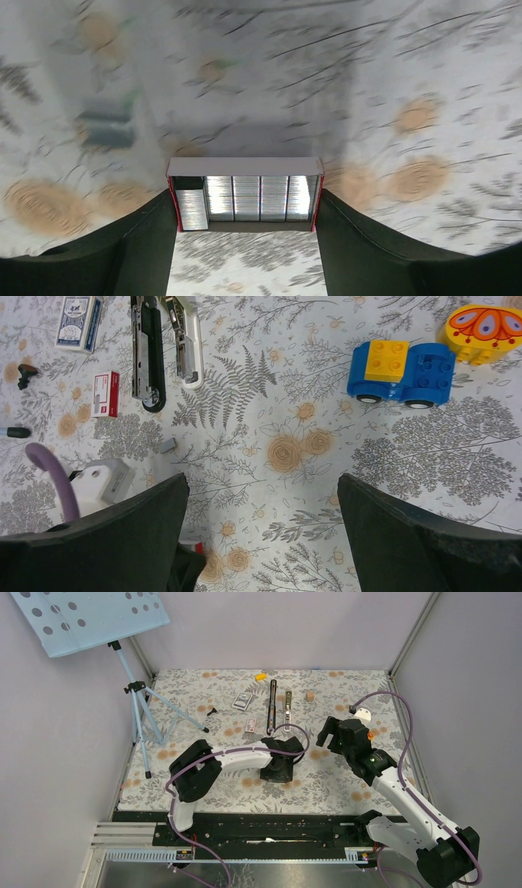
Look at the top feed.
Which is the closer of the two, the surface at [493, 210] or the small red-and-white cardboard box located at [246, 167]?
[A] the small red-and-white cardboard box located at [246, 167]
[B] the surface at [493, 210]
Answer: [A]
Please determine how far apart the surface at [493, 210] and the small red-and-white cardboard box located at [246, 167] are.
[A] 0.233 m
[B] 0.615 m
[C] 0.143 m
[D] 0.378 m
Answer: [C]
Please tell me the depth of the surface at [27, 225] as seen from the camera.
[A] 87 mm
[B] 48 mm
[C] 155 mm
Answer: [C]
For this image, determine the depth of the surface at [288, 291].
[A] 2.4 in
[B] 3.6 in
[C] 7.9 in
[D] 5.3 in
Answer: [C]
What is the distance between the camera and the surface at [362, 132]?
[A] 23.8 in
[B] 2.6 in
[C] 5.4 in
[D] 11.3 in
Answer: [C]
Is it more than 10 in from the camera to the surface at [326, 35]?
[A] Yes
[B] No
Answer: [B]
